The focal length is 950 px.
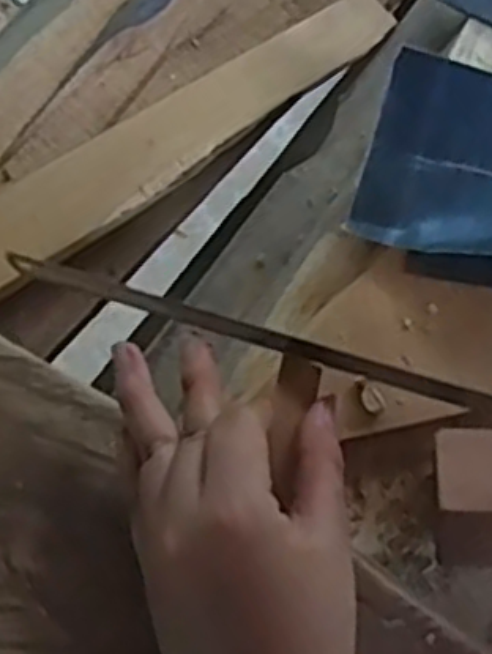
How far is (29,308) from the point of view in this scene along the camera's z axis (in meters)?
0.49

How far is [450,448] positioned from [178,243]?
319 mm

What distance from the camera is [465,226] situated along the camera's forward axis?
42.9 cm

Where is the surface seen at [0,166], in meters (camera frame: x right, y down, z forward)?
(-0.136, -0.090, 0.532)

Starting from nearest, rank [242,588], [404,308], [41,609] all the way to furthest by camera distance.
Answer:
[242,588], [41,609], [404,308]

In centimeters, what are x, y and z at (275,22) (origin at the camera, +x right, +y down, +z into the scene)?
(1.7, -17.9, 54.1)

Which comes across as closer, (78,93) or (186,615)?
(186,615)

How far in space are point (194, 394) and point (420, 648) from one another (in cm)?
12.5

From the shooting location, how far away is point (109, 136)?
0.49 metres

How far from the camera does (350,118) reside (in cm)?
49.5

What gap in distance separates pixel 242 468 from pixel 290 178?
0.21 m

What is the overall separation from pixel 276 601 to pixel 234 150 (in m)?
0.27

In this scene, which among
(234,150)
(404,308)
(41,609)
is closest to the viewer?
(41,609)

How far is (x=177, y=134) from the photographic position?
0.49 m

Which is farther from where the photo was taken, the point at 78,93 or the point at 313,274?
the point at 78,93

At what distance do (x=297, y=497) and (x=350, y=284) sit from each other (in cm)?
12.7

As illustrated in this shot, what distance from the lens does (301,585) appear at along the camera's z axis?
325 mm

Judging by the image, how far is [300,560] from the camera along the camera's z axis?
328 mm

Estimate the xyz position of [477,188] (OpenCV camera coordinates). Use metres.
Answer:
(0.110, -0.066, 0.440)

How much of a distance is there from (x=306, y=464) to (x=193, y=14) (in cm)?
30.2

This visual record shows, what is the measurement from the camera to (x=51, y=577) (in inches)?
14.95

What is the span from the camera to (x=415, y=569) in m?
0.42

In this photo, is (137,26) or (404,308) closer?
(404,308)
